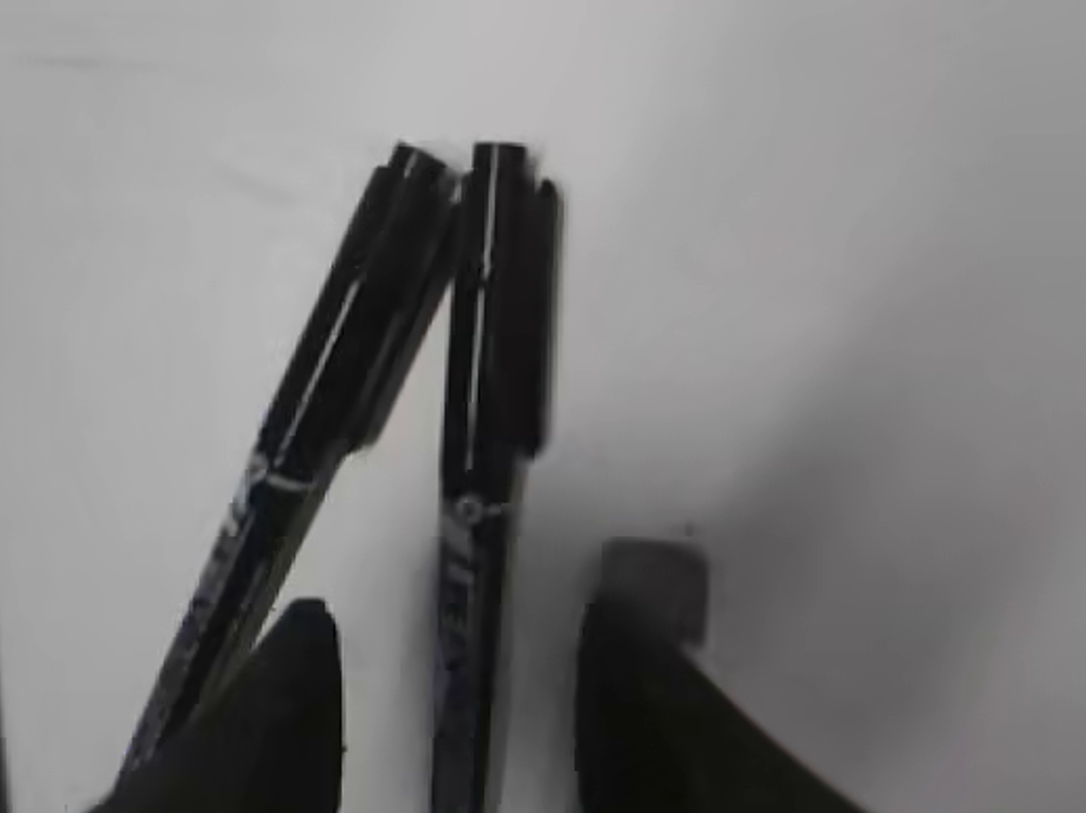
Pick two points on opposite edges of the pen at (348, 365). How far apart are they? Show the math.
Real span ≈ 8.5 cm
Edge pixels: (200, 706), (437, 163)
Span in the image = √((437 − 200)² + (706 − 163)²) = 592 px
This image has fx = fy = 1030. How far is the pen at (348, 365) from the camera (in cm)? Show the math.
Depth = focal length × real span / span in the image = 1030 × 8.5 / 592 = 14.8 cm
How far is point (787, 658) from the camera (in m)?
0.145
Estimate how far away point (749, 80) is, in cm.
13.4
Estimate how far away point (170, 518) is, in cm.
15.4
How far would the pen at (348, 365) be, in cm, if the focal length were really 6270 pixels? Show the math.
Depth = focal length × real span / span in the image = 6270 × 8.5 / 592 = 90.0 cm
